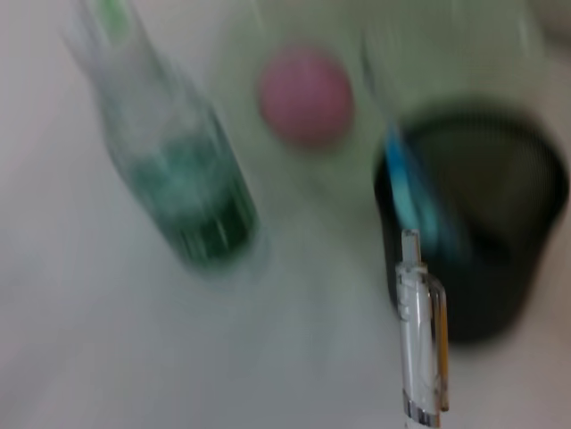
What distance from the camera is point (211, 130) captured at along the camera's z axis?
0.283 m

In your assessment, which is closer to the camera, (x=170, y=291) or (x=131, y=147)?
(x=131, y=147)

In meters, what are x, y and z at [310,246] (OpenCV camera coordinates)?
(0.014, 0.022, 0.384)

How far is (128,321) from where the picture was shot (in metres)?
0.381

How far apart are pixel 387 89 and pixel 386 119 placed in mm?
30

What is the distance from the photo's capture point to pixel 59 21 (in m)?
0.620

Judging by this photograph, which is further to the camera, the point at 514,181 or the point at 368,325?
the point at 368,325

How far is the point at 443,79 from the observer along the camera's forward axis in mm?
423

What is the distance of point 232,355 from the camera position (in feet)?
1.146

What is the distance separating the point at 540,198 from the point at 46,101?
471 millimetres

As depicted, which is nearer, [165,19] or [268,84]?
[268,84]

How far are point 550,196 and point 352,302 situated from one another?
5.43 inches

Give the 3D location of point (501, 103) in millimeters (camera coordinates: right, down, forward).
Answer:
(155, -83, 402)

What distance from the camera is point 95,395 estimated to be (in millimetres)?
355

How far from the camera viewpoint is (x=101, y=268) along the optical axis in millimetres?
414

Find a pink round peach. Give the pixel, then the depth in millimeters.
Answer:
[305,95], 376 millimeters

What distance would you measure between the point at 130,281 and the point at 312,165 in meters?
0.162

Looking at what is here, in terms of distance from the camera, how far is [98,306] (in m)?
0.395
